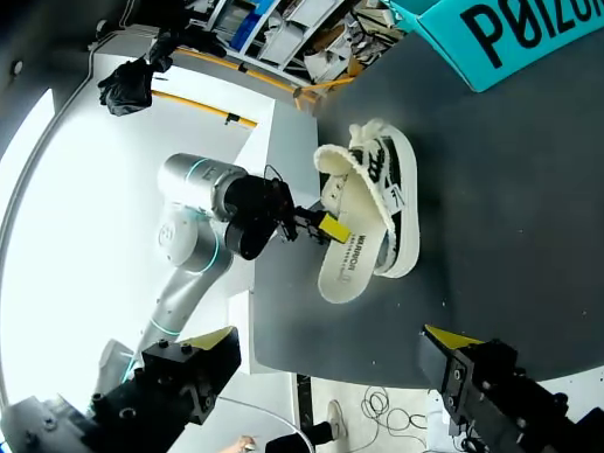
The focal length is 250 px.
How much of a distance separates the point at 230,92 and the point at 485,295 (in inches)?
90.52

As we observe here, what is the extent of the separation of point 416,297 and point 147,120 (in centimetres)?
211.0

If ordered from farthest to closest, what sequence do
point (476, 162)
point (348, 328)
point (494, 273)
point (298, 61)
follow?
point (298, 61), point (348, 328), point (476, 162), point (494, 273)

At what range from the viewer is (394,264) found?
0.943 ft

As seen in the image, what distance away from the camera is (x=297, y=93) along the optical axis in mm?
1993

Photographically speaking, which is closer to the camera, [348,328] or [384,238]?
[384,238]

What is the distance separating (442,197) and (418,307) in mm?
150

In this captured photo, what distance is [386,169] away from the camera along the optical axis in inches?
12.23

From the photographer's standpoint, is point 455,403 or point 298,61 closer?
point 455,403

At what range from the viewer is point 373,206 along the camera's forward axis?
12.51 inches

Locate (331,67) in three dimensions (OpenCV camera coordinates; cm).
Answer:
(23.8, -159.8, 207.6)

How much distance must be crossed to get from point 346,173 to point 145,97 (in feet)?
4.706

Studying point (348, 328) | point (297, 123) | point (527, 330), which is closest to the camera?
point (527, 330)

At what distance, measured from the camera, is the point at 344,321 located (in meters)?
0.398

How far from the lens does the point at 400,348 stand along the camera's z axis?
287 millimetres

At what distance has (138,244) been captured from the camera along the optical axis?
1.340 meters

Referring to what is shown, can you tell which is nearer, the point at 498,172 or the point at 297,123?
the point at 498,172

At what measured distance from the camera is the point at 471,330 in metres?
0.209

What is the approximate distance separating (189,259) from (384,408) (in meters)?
1.262

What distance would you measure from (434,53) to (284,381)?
6.430 feet

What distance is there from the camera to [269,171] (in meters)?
0.503

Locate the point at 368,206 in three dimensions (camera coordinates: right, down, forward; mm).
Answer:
(89, -28, 322)

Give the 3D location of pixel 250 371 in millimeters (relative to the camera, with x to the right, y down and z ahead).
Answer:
(-276, 711, 1055)
